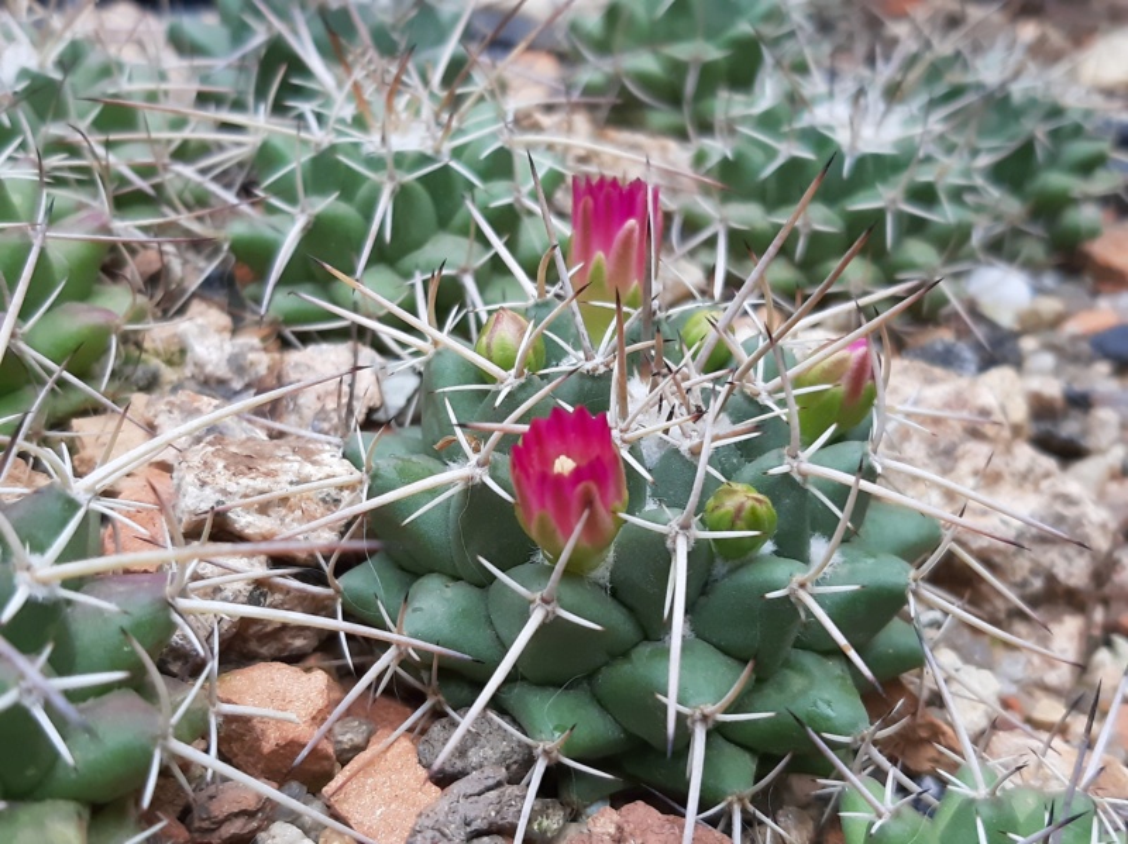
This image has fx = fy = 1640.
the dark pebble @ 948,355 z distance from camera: 8.6 inches.
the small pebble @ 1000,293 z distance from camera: 9.4 inches.
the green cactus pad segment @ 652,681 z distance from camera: 5.5 inches.
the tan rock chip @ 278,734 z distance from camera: 5.7 inches.
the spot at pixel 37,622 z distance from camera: 5.0 inches.
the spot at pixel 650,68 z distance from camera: 9.7 inches.
